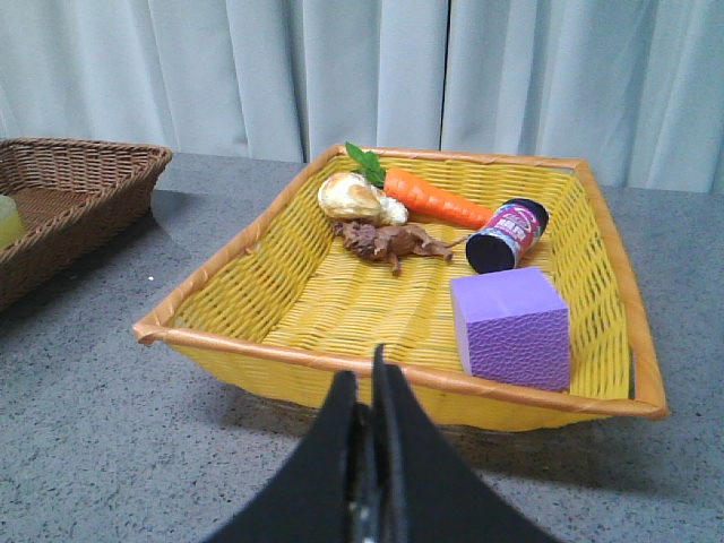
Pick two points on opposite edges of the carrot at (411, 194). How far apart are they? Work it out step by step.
Real size: about 3.4 cm
Endpoints: (406, 206), (420, 177)
Size in pixels = sqrt((420 - 406)^2 + (206 - 177)^2) = 32 px
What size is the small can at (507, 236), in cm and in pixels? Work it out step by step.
Real size: about 8.7 cm
Endpoints: (475, 269), (540, 204)
Size in pixels = sqrt((540 - 475)^2 + (269 - 204)^2) = 92 px
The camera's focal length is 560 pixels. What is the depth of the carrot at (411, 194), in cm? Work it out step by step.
Distance from the camera = focal length * real size / size in pixels = 560 * 3.4 / 32 = 59.5 cm
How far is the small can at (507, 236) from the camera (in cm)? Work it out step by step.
Distance from the camera = focal length * real size / size in pixels = 560 * 8.7 / 92 = 53.0 cm
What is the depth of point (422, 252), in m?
0.536
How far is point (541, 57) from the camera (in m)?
0.674
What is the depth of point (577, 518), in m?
0.304
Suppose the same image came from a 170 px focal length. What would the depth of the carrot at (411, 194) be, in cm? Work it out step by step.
Distance from the camera = focal length * real size / size in pixels = 170 * 3.4 / 32 = 18.1 cm
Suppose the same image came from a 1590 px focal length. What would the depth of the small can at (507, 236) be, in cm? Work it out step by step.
Distance from the camera = focal length * real size / size in pixels = 1590 * 8.7 / 92 = 150.4 cm
